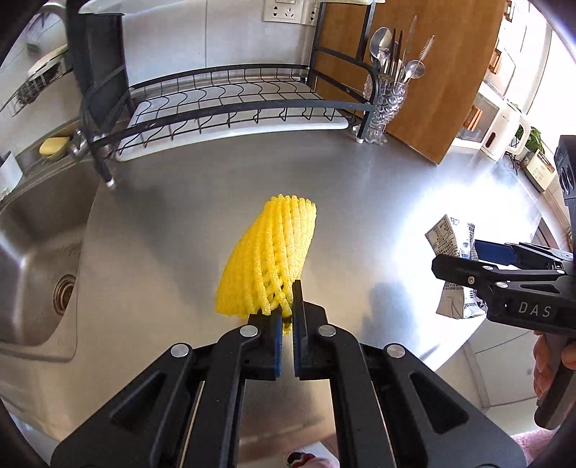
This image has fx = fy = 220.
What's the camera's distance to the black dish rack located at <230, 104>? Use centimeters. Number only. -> 21.9
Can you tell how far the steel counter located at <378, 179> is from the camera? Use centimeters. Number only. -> 29.4
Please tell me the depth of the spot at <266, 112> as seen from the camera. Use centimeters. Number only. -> 29.2
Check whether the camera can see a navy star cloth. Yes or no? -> No
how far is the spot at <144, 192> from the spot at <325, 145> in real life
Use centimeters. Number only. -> 26.8
